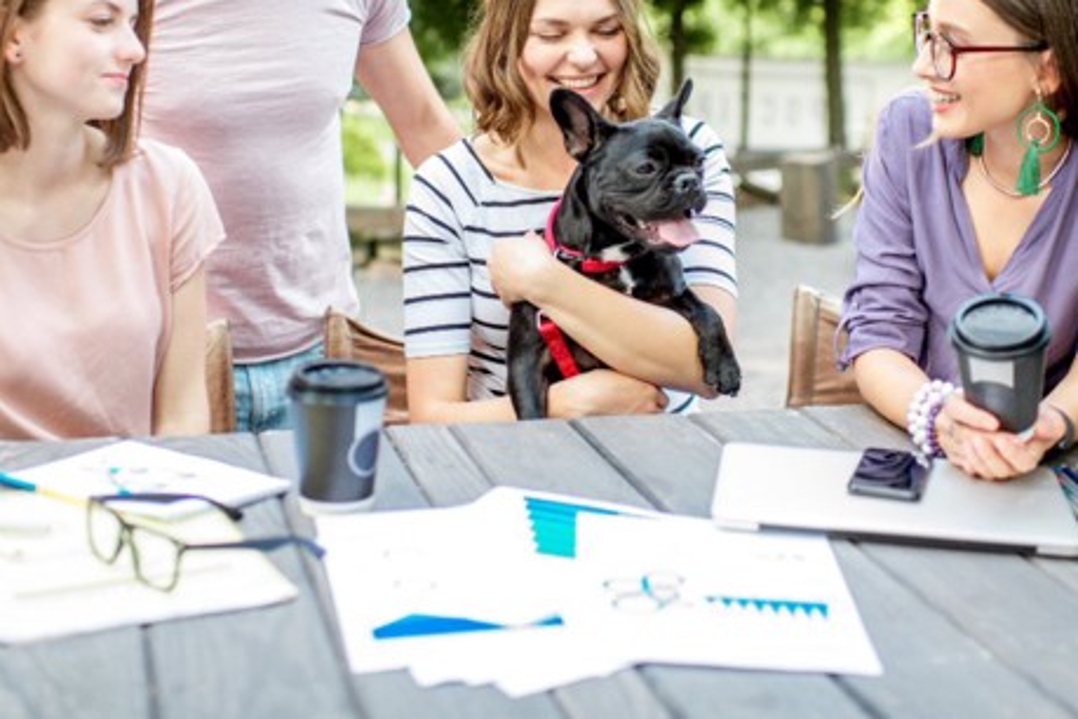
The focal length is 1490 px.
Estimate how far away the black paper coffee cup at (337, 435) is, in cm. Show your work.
Endpoints: (336, 359), (336, 511)
True size ≈ 18.3 cm
Size in pixels = 511 − 359 = 152 px
Depth = focal length × true size ÷ size in pixels = 1490 × 18.3 ÷ 152 = 179.4 cm
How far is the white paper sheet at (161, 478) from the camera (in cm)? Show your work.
Endpoints: (0, 471), (255, 503)
True size ≈ 34.2 cm
Size in pixels = √((255 − 0)² + (503 − 471)²) = 257 px
Depth = focal length × true size ÷ size in pixels = 1490 × 34.2 ÷ 257 = 198.3 cm
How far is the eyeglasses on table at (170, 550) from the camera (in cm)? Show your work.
Endpoints: (87, 544), (318, 544)
True size ≈ 26.7 cm
Size in pixels = 318 − 87 = 231 px
Depth = focal length × true size ÷ size in pixels = 1490 × 26.7 ÷ 231 = 172.2 cm
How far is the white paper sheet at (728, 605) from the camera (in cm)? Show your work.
Endpoints: (573, 586), (856, 605)
True size ≈ 31.3 cm
Size in pixels = √((856 − 573)² + (605 − 586)²) = 284 px
Depth = focal length × true size ÷ size in pixels = 1490 × 31.3 ÷ 284 = 164.2 cm
